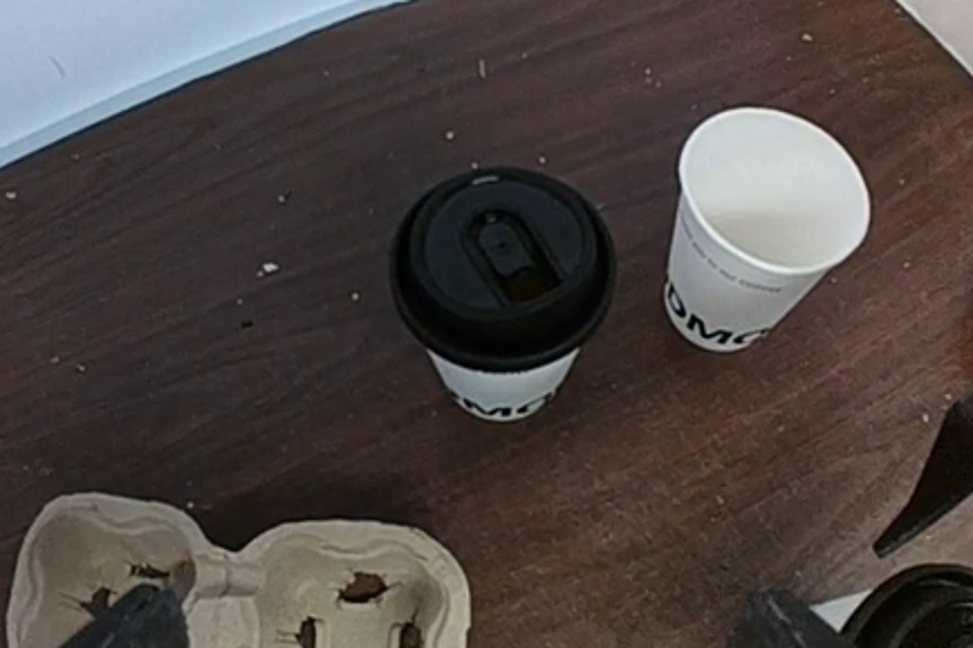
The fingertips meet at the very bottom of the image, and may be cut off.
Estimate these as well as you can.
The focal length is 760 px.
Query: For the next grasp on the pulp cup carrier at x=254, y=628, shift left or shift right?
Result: Left.
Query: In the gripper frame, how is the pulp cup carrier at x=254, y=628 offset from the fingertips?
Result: Left by 87 millimetres, then down by 180 millimetres, then forward by 130 millimetres.
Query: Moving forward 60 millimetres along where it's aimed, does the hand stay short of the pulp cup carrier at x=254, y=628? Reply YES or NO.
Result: YES.
